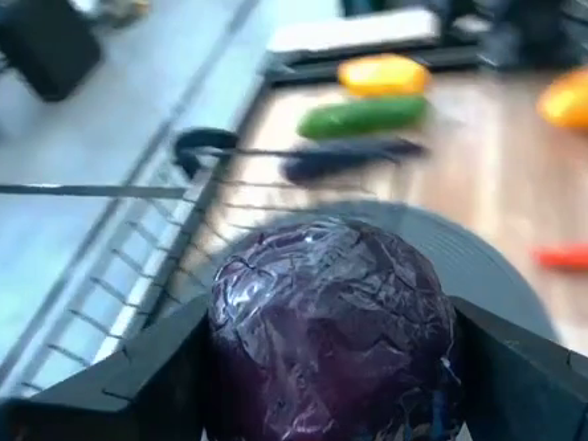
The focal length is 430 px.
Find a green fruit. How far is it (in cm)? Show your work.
Pixel: (374, 114)
Edges: (300, 126), (427, 106)
Apparent size = √((427 - 300)² + (126 - 106)²) = 129 px
True size ≈ 15.5 cm
Distance from the camera = focal length · true size / apparent size = 430 · 15.5 / 129 = 51.7 cm
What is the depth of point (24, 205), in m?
2.327
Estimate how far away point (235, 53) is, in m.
2.778
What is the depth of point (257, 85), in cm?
66.4
